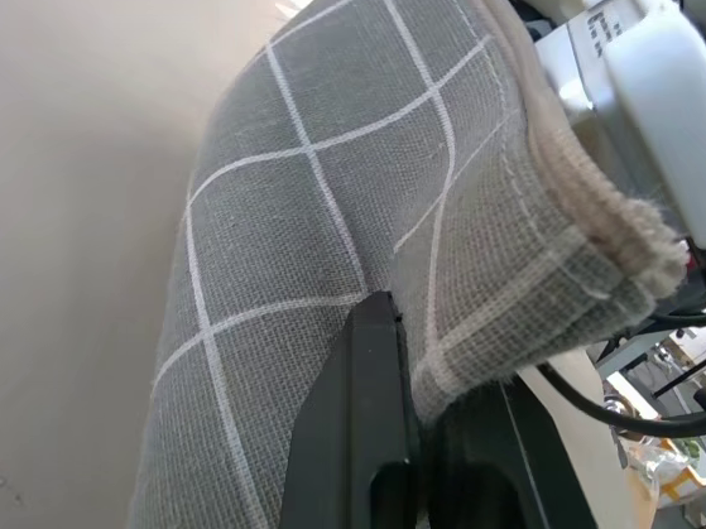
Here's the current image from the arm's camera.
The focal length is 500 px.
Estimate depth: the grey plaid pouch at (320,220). 0.106 m
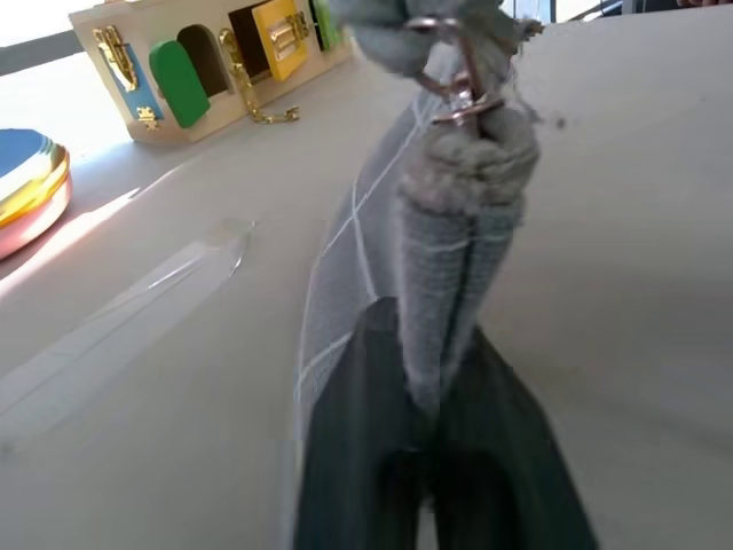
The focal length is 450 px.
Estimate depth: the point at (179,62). 0.416 m
